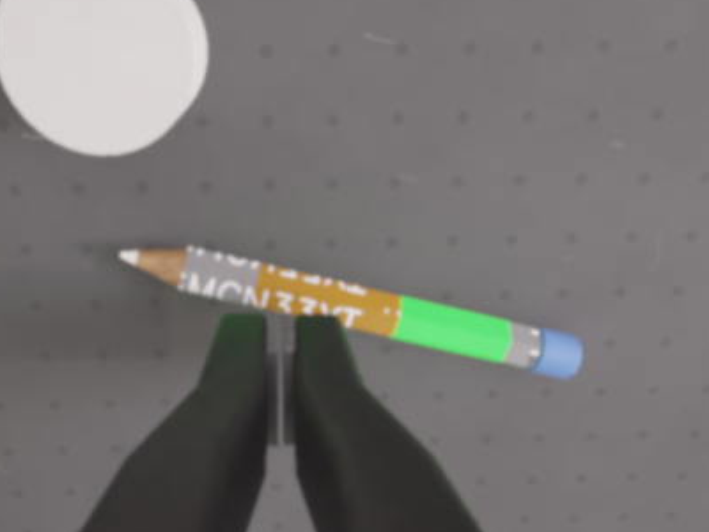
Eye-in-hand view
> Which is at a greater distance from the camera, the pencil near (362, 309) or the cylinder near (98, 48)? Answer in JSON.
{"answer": "pencil"}
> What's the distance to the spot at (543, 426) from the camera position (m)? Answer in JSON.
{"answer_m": 0.173}
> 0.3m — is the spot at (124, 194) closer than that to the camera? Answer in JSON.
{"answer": true}
